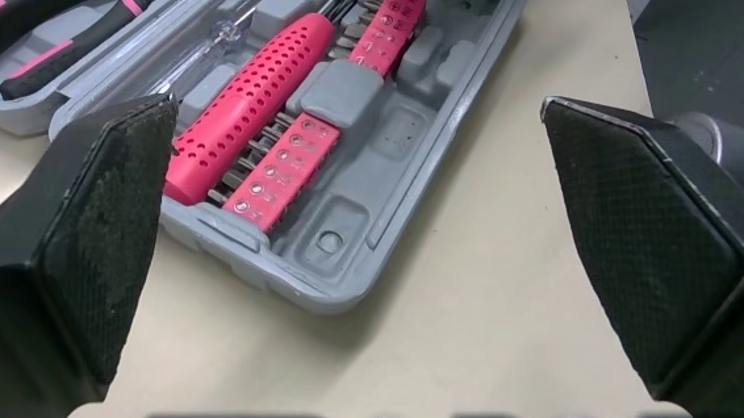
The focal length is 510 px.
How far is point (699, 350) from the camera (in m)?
0.062
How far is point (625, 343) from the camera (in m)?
0.075
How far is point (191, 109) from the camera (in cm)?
18.9
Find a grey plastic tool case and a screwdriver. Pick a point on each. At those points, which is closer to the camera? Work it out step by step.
Grey plastic tool case: at (322, 258), depth ≈ 15.4 cm
Screwdriver: at (258, 93), depth ≈ 18.5 cm
Comparison: 15.4 < 18.5
Answer: grey plastic tool case
